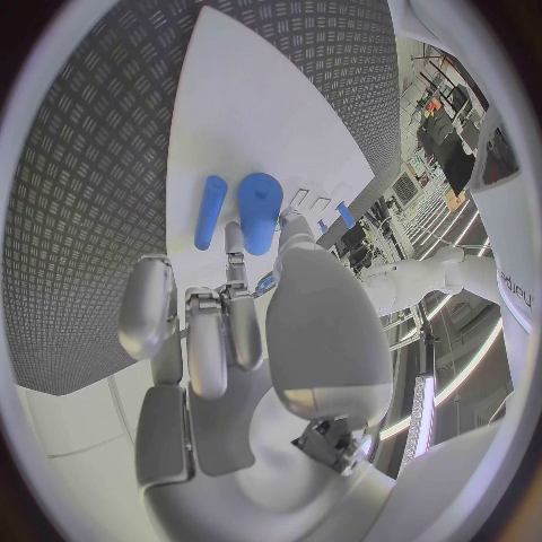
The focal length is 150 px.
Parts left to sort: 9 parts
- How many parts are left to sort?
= 9 parts
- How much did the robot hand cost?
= Can't tell from the photo.
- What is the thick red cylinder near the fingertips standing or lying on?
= The thick cylinder is blue, not red, and it is on a white surface.
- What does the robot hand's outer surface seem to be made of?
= It seems to be made of smooth grey metal or hard plastic.
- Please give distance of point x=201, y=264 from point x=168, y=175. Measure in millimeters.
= 101
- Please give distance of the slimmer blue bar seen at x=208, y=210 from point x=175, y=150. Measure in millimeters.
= 35
